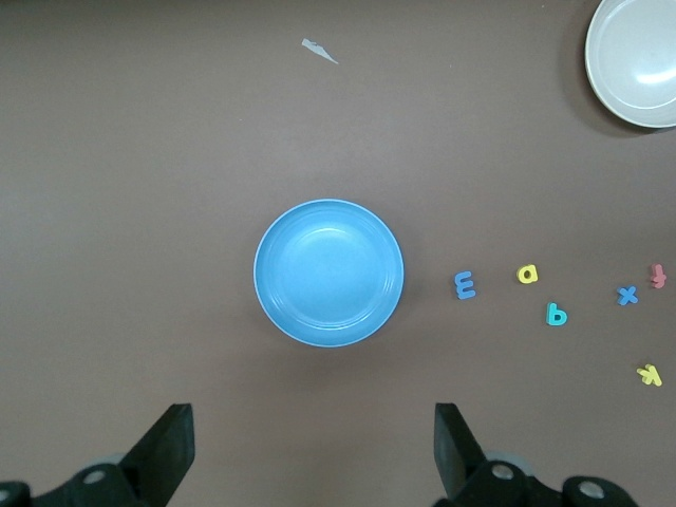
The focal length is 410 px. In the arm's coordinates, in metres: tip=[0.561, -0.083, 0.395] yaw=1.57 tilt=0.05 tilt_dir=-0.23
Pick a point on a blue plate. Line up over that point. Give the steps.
Blue plate: pixel (330, 263)
Spot straight below the gripper: (337, 263)
Gap right in the image ≈ -0.010 m
Gap up in the image ≈ 0.000 m
Image right, in the arm's axes = (cos(yaw), sin(yaw)) = (cos(1.57), sin(1.57)) = (0.001, 1.000)
Image up, in the arm's axes = (-sin(yaw), cos(yaw)) = (-1.000, 0.001)
Move = gap right × image right + gap up × image up = -0.010 × (0.001, 1.000) + 0.000 × (-1.000, 0.001) = (0.000, -0.010) m
New position = tip + move = (0.561, -0.083) + (0.000, -0.010) = (0.561, -0.093) m
Distance to move = √(0.000² + (-0.010)²) = 0.010 m
Lined up already (within 0.02 m)? 0.010 < 0.02, so yes
